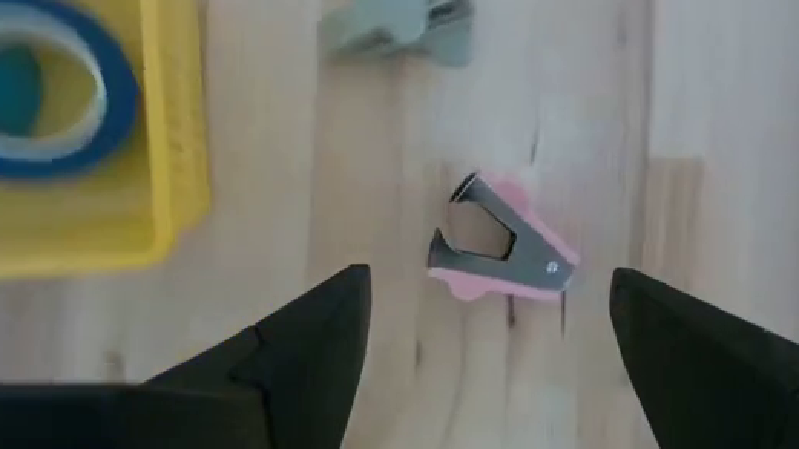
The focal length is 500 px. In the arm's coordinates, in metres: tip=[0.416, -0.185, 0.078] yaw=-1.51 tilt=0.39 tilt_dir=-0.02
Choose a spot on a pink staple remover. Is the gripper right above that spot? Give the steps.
Pink staple remover: at (531, 273)
Going straight down, the gripper lands at: (468, 260)
Error right in the picture ≈ 0.023 m
Error up in the picture ≈ -0.004 m
Picture right, in the arm's axes = (cos(yaw), sin(yaw)) = (cos(-1.51), sin(-1.51)) = (0.061, -0.998)
Picture up, in the arm's axes = (-sin(yaw), cos(yaw)) = (0.998, 0.061)
Move = error right × picture right + error up × picture up = 0.023 × (0.061, -0.998) + (-0.004) × (0.998, 0.061) = (-0.003, -0.023) m
Target = tip + move = (0.416, -0.185) + (-0.003, -0.023) = (0.413, -0.208) m
Distance to move = √((-0.003)² + (-0.023)²) = 0.023 m
Lined up (within 0.02 m)? 0.023 ≥ 0.02, so no
